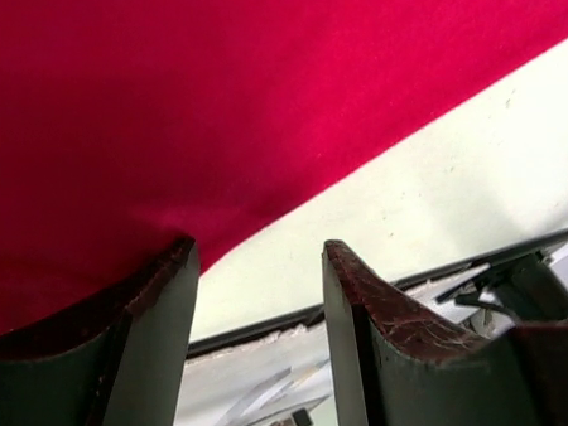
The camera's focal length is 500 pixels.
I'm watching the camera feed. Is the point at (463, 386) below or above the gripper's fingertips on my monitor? Below.
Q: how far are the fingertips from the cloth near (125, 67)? 7.6 cm.
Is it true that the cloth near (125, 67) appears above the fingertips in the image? Yes.
